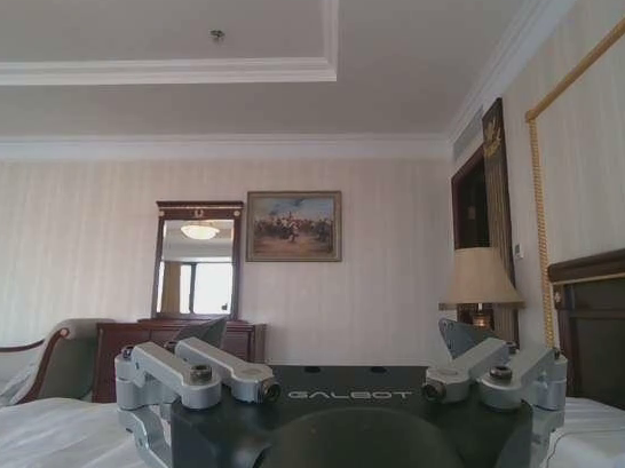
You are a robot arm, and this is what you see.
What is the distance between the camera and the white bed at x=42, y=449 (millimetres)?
1131 millimetres
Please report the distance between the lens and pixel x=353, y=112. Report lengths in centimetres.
340.3 centimetres
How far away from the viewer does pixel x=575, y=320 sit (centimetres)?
176.1 centimetres
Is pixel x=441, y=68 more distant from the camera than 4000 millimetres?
no
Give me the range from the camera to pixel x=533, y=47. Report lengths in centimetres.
221.2 centimetres
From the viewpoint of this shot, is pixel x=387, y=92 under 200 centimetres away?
no
